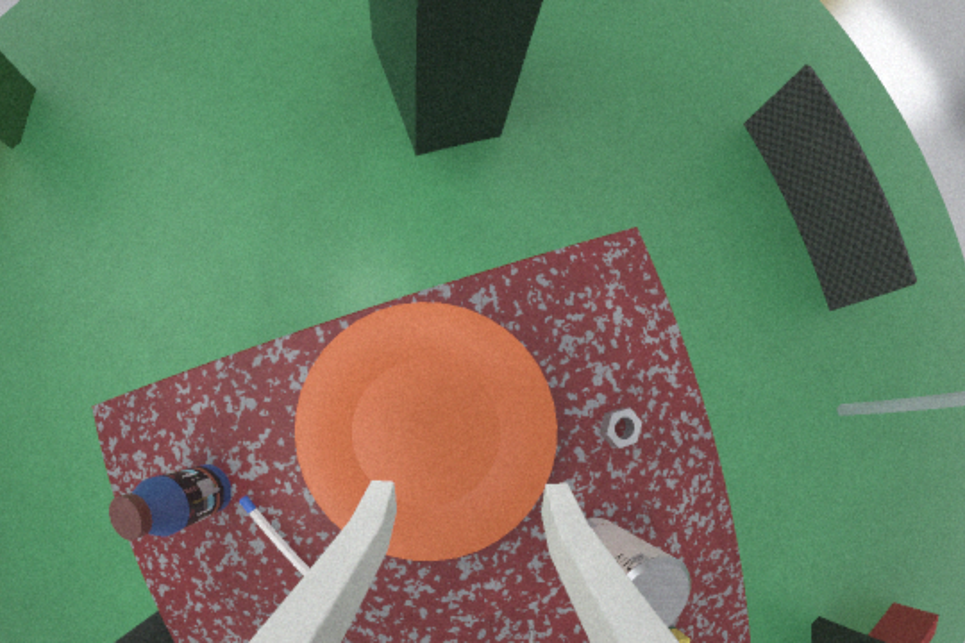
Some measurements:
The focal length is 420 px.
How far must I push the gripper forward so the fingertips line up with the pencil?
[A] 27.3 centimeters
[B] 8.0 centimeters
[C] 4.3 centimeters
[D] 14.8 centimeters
D
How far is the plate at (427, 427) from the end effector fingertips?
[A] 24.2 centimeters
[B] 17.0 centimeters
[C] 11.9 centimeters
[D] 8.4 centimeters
A
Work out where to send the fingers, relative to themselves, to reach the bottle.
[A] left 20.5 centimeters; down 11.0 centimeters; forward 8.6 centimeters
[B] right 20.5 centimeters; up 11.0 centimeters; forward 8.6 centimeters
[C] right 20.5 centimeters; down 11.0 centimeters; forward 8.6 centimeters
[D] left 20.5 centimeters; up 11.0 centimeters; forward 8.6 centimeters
A
